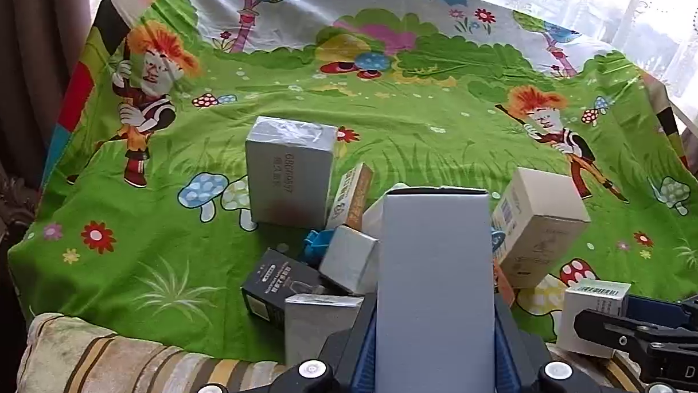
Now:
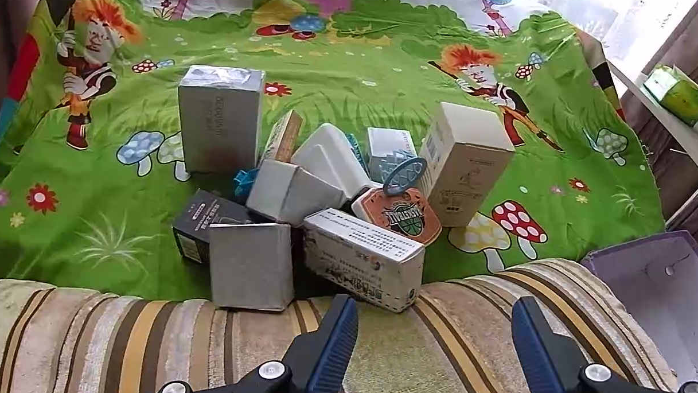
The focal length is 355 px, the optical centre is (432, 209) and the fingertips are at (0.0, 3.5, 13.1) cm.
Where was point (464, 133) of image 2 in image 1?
[542, 204]
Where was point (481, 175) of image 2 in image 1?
[555, 243]
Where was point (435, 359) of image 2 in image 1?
out of view
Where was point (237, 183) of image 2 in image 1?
[308, 243]
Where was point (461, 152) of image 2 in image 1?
[539, 224]
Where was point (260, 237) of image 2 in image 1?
[340, 318]
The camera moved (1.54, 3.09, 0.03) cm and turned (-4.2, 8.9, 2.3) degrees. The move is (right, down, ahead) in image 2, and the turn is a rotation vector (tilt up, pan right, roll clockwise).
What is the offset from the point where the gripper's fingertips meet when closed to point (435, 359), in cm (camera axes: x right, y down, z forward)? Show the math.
In image 1: out of view, so can't triangulate
Depth by eye: about 15.6 cm
Right of the camera: about 0.1 cm
Down from the camera: about 7.0 cm
Offset = (right, down, depth) - fingertips = (0.1, 7.0, 15.6) - (0.0, 3.5, 13.1) = (0.1, 3.5, 2.5) cm
Between the fingers? no
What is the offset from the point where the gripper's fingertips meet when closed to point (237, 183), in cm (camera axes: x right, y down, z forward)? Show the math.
In image 1: (308, 243)
Lens distortion: too large to triangulate
Depth by eye: about 22.6 cm
Right of the camera: about -13.9 cm
Down from the camera: about -1.9 cm
Offset = (right, down, depth) - fingertips = (-13.9, -1.9, 22.6) - (0.0, 3.5, 13.1) = (-13.9, -5.4, 9.5) cm
Between the fingers? no
